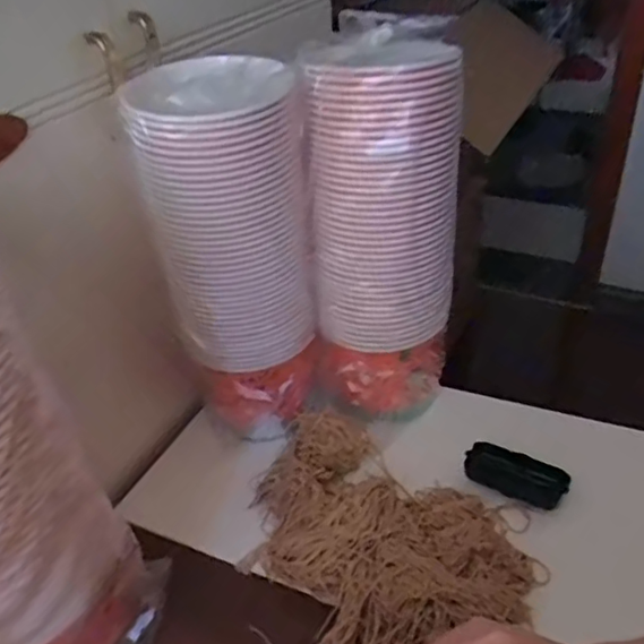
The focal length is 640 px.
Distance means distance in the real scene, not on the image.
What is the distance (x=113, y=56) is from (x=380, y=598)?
1.805 feet

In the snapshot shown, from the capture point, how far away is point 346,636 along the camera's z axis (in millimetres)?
557

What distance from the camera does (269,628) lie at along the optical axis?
0.614m

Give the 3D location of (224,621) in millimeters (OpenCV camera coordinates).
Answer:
(-95, 292, 620)

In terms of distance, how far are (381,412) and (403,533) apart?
0.177 meters

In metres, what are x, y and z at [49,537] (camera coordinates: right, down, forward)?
(-0.190, 0.150, 0.444)

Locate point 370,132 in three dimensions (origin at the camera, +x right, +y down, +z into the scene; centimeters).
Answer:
(4.5, -17.6, 59.1)

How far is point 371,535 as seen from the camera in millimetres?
627

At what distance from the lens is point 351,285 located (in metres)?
0.702

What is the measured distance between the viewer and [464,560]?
0.590 meters

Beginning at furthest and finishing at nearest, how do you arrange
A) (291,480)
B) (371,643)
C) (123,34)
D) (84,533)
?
(291,480), (123,34), (371,643), (84,533)

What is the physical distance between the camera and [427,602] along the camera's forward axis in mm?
560

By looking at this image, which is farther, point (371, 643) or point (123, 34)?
point (123, 34)

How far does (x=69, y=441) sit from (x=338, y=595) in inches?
12.06

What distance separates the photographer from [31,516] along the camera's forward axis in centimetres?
42.5

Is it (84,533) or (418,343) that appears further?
(418,343)

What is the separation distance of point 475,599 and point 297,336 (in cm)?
32.0

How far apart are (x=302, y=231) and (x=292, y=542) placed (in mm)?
323

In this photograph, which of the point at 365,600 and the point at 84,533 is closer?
the point at 84,533

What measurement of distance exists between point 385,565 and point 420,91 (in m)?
0.444

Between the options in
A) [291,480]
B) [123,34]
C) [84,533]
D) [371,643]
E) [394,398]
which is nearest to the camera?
[84,533]

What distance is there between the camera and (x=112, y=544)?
1.700 feet

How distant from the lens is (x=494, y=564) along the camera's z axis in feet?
1.988
